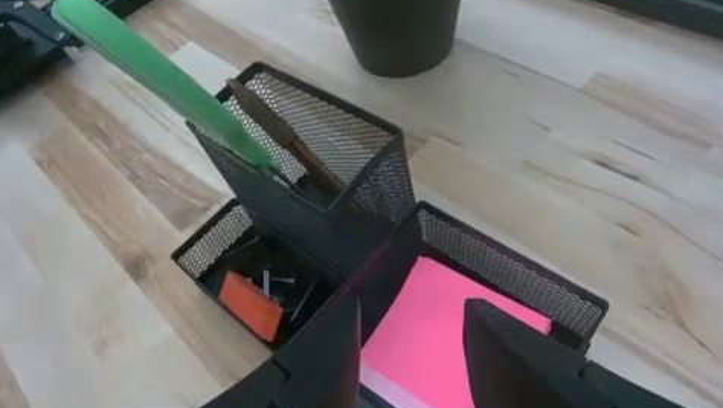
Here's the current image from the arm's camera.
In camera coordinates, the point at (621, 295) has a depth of 262 mm.
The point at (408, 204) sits 254 mm from the camera.
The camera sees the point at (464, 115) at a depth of 361 mm.
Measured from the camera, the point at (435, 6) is 346 mm away.
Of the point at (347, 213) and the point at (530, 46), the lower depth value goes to the point at (347, 213).
